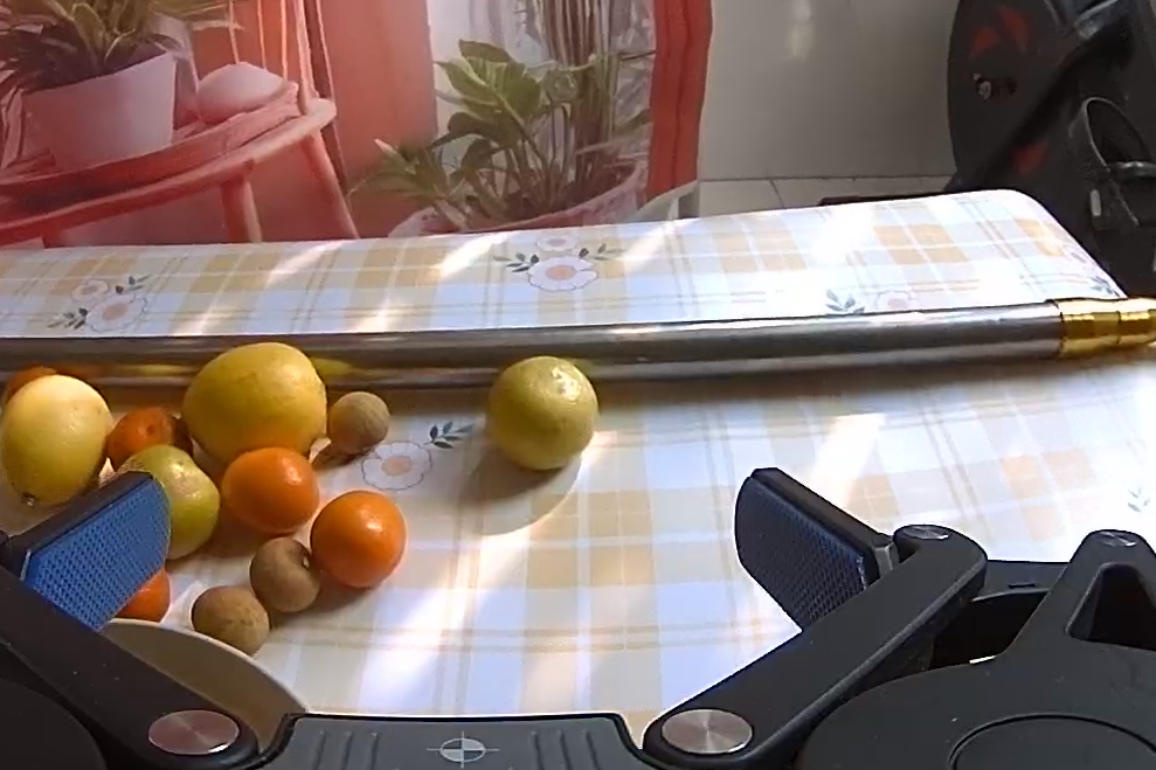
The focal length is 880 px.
how wide the lemon seen at column 540, row 407 is in cm? A rough figure will do. Write numbers in words. -> Five centimetres.
Which lies at the greater depth: the exercise bike seen at column 1028, row 96 or the lemon seen at column 540, row 407? -> The exercise bike.
